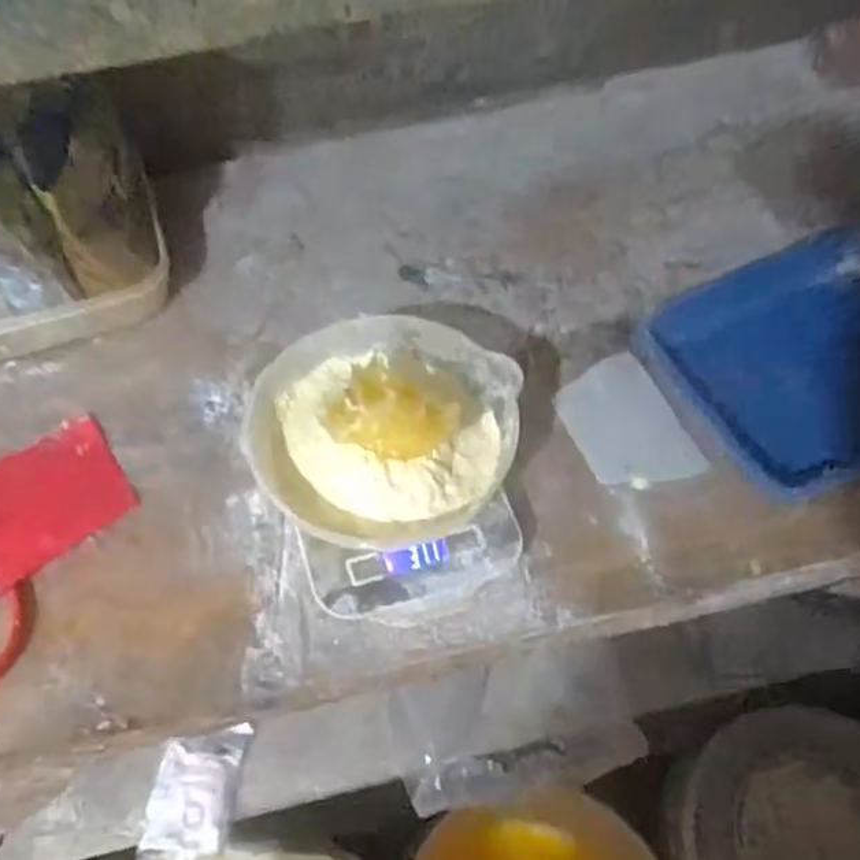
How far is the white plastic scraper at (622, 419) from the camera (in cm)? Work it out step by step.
Edges: (594, 363), (675, 481)
True size ≈ 10.4 cm
Size in pixels = √((675 - 594)² + (481 - 363)²) = 143 px
Focal length ≈ 850 px
Distance = focal length × true size / size in pixels = 850 × 10.4 / 143 = 61.8 cm
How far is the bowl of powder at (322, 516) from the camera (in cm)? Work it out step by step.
Edges: (240, 432), (520, 432)
True size ≈ 18.1 cm
Size in pixels = 520 - 240 = 280 px
Distance = focal length × true size / size in pixels = 850 × 18.1 / 280 = 54.9 cm
